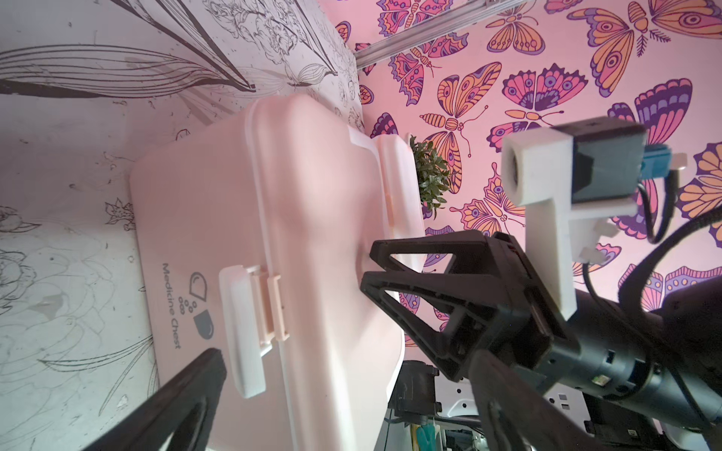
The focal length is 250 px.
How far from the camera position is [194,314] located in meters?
0.165

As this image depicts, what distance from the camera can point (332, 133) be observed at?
0.168 metres

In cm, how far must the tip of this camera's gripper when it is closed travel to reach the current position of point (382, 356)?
10.7

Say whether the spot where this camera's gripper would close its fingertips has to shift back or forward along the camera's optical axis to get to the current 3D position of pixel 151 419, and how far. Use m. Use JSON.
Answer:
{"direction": "back", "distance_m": 0.032}

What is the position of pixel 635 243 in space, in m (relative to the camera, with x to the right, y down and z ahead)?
(0.641, 0.047, 0.564)

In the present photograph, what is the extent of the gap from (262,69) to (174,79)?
147 millimetres

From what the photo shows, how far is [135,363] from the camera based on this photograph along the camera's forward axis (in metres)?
0.178

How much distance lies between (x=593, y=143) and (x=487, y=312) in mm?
89

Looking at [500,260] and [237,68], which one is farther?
[237,68]

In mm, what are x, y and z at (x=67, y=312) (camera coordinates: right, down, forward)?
(-169, 52, 151)

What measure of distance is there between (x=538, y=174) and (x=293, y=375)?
15.1 cm

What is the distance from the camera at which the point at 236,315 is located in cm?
11.4

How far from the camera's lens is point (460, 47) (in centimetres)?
68.8

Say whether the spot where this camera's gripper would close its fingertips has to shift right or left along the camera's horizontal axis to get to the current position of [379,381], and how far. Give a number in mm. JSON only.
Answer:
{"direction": "right", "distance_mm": 22}

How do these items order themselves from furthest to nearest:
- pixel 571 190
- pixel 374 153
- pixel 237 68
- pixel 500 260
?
1. pixel 237 68
2. pixel 374 153
3. pixel 500 260
4. pixel 571 190

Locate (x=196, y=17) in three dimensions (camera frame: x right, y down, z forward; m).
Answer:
(-0.157, -0.198, 0.261)

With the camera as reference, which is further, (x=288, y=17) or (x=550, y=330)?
(x=288, y=17)

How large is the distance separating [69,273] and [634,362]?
33.6 centimetres

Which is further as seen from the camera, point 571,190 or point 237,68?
point 237,68

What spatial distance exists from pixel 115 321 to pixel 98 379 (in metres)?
0.033

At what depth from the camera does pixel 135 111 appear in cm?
19.8

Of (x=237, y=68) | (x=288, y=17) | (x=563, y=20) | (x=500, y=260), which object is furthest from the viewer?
(x=563, y=20)

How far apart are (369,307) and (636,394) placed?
0.514ft

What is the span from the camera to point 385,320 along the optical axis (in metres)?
0.205

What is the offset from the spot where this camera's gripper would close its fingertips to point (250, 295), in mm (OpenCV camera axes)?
(-46, -18, 23)

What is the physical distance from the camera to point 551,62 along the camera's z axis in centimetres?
61.2

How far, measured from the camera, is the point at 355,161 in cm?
19.6
